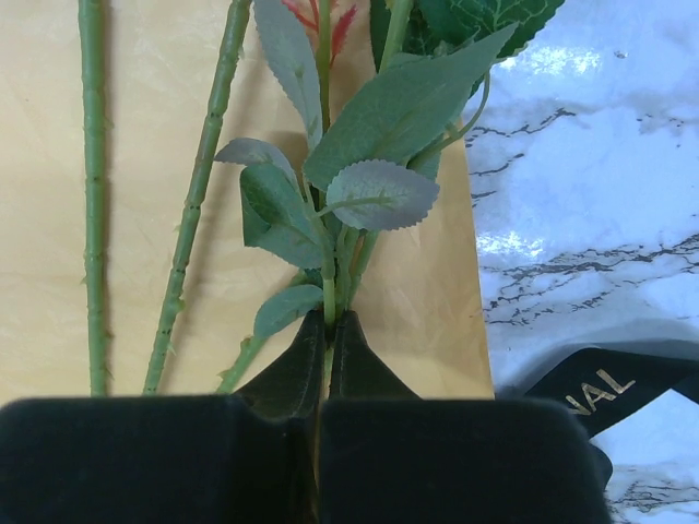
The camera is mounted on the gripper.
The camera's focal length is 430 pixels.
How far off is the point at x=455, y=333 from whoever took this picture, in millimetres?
149 millimetres.

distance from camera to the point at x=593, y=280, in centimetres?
14.0 centimetres.

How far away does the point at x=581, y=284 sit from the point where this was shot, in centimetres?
14.1 centimetres.

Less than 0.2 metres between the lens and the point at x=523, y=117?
Yes.

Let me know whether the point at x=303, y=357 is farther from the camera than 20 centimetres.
No.

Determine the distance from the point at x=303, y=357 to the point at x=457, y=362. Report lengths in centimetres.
7.4 centimetres.

